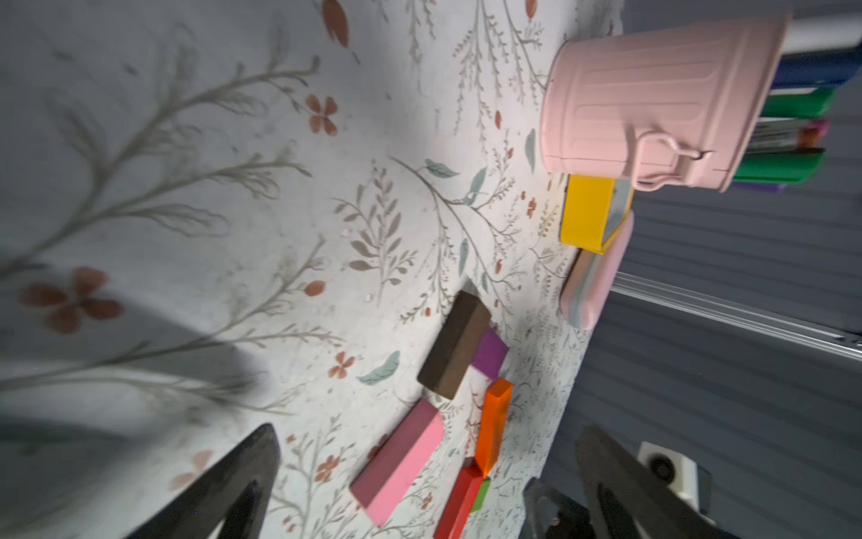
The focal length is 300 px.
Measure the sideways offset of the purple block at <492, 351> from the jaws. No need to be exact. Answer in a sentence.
I'd say 2 in right.
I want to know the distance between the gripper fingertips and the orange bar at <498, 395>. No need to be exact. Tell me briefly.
Close to 8 in.
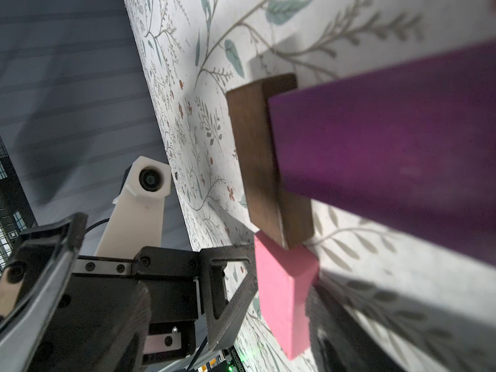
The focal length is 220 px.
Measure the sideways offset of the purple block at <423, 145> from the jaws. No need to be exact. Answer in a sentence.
I'd say 1 in right.
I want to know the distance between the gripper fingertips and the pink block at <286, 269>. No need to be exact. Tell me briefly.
Close to 1 in.
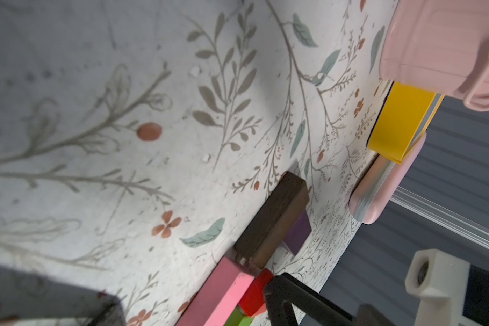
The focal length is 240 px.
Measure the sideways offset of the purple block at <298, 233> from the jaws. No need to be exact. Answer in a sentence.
I'd say 2 in right.
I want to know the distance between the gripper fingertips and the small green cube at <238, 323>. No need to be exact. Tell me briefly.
Close to 4 in.
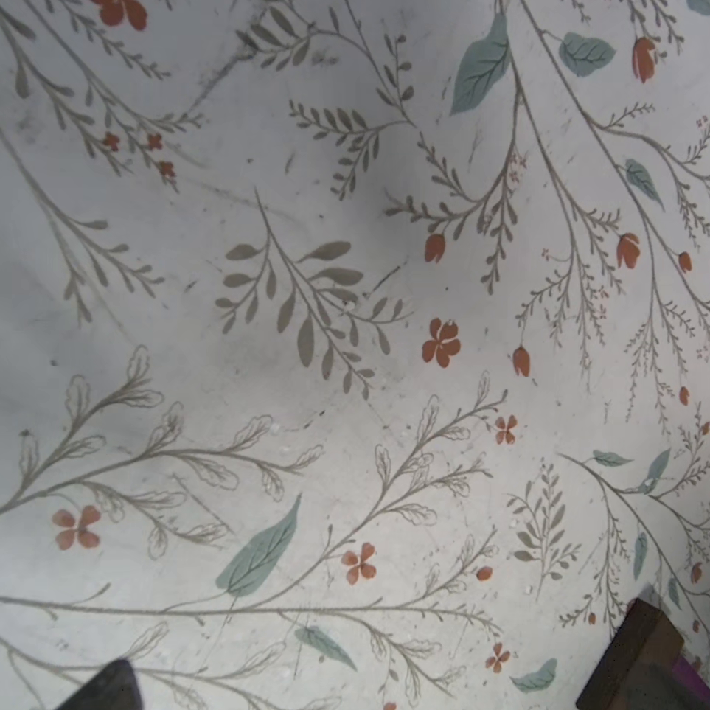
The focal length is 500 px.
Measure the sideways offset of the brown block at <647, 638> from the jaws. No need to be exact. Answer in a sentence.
I'd say 5 in right.
